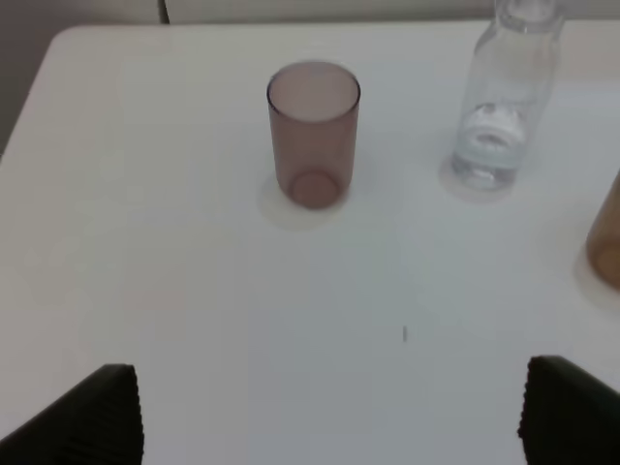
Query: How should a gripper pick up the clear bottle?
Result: Grip its sides gently, keeping it upright.
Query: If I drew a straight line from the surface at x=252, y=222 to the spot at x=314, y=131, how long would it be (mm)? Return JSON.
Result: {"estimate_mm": 99}
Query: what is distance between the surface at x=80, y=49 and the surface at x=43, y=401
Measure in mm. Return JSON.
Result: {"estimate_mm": 403}
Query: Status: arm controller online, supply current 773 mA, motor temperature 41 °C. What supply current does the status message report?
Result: The reported supply current is 773 mA.
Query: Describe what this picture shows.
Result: A brownish-mauve translucent cup and a clear bottle stand on a white table, with part of another brownish object at the right edge and dark gripper tips in the lower corners.
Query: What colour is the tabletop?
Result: The tabletop is white.
